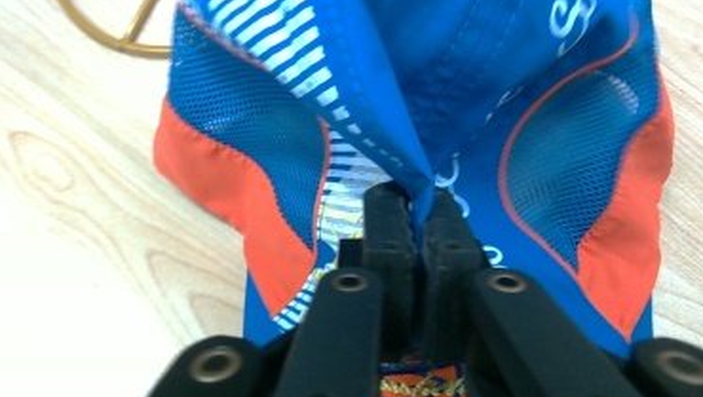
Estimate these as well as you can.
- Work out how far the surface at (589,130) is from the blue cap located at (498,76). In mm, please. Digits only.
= 47
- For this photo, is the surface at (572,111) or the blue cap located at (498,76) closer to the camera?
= blue cap located at (498,76)
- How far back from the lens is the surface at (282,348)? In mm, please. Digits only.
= 64
